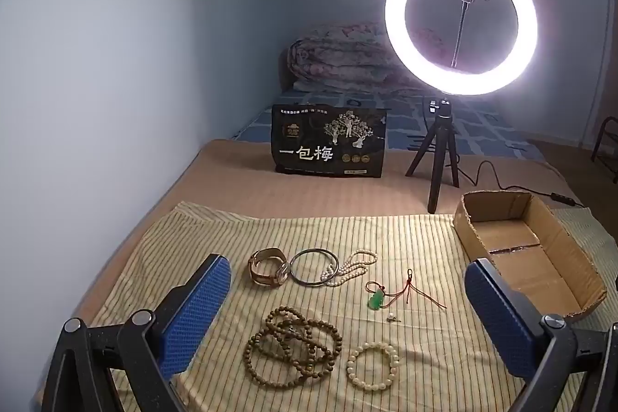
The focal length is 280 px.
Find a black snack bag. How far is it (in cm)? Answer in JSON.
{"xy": [328, 140], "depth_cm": 57.8}
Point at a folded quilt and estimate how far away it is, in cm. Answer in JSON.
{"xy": [339, 55], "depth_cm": 116.6}
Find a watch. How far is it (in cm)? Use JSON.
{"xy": [266, 267], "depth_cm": 38.5}
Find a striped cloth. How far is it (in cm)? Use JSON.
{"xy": [412, 237], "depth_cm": 44.9}
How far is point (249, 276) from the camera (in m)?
0.366
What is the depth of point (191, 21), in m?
0.523
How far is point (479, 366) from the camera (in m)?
0.249
